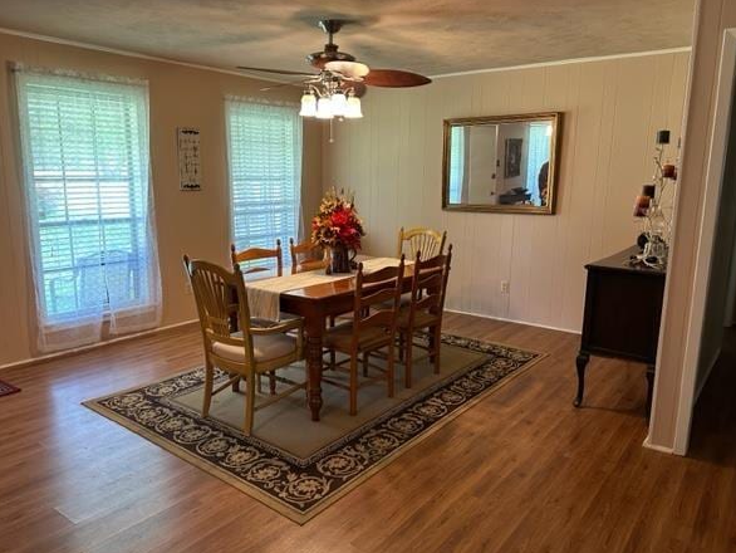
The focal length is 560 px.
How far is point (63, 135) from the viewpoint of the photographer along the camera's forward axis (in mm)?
4184

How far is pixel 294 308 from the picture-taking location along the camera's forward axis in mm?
3217

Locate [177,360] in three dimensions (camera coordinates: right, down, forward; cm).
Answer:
(-148, 65, 431)

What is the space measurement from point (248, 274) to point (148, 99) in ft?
6.45

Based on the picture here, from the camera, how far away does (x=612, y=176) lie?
4.77 meters

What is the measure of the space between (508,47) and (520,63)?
72cm

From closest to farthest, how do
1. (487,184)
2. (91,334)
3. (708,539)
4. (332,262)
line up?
(708,539)
(332,262)
(91,334)
(487,184)

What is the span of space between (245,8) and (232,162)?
7.60 ft

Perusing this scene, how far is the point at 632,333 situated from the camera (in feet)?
10.6

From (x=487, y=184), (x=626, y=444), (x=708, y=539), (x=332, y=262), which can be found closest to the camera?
(x=708, y=539)

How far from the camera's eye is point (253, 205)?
5.75 metres

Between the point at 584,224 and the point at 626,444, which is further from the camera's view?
the point at 584,224

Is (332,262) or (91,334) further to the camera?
(91,334)

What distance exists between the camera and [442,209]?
5.75 m

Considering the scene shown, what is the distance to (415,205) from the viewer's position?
594cm

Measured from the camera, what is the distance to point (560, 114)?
489cm

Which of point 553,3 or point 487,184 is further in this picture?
point 487,184

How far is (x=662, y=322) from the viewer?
2.85 meters

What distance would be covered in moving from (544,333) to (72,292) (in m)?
4.03

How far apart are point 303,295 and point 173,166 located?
2560mm

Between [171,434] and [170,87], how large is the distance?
125 inches

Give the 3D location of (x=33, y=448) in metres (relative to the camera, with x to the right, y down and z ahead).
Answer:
(-1.76, 0.90, 2.91)

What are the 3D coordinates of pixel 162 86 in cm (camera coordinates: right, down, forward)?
(-179, -165, 482)
